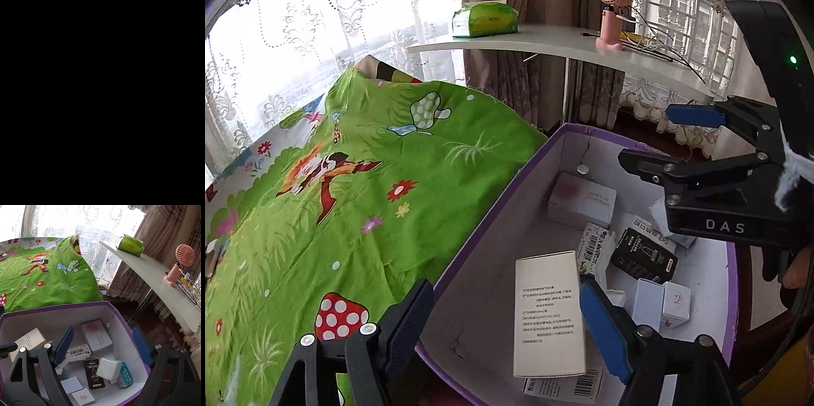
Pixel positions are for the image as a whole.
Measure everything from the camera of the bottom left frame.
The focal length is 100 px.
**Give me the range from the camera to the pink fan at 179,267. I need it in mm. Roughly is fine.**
247 millimeters.

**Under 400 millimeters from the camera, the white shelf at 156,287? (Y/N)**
Y.

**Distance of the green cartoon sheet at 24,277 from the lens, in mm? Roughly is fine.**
252 millimeters.

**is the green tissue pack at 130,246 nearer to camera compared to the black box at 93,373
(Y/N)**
N.

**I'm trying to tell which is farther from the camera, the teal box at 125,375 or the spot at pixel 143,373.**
The teal box at 125,375.

